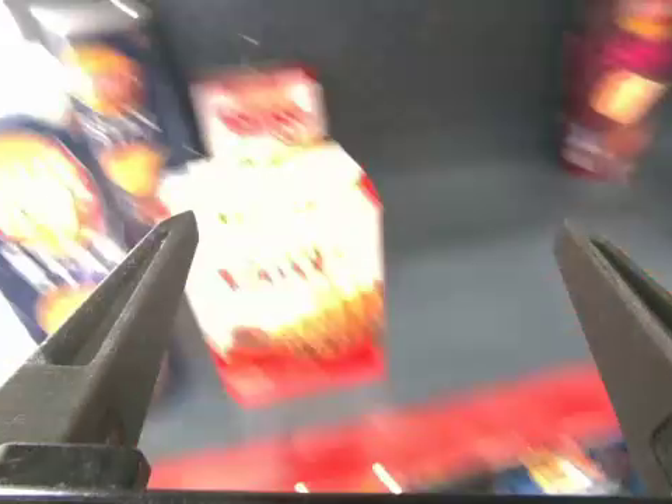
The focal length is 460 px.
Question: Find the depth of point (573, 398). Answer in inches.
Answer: approx. 11.3 inches

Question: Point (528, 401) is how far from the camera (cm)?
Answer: approx. 28.3 centimeters

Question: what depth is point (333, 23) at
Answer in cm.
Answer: approx. 42.4 centimeters

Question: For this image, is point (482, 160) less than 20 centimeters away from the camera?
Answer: nope

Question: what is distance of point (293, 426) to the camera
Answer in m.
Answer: approx. 0.269 meters

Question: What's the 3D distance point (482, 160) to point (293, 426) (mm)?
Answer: approx. 379 millimeters

